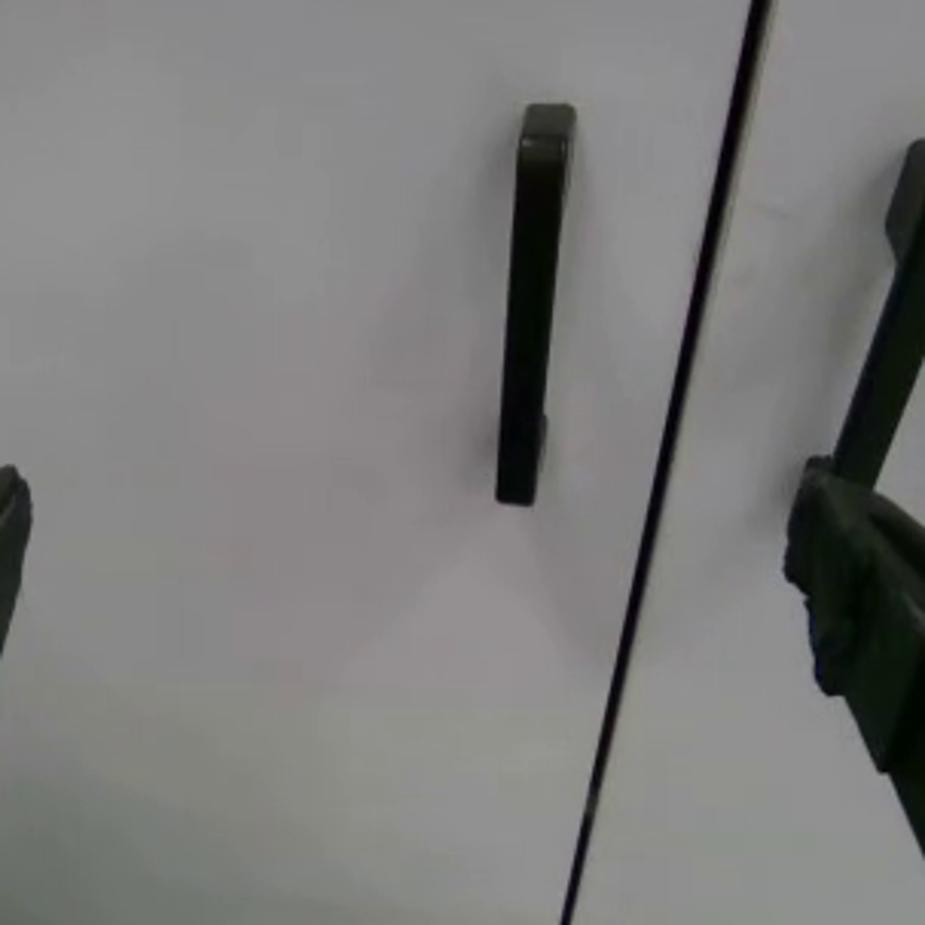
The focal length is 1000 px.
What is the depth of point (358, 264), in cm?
26.2
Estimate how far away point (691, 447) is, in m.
0.266
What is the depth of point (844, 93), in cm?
20.8
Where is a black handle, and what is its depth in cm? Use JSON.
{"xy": [544, 154], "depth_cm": 21.5}
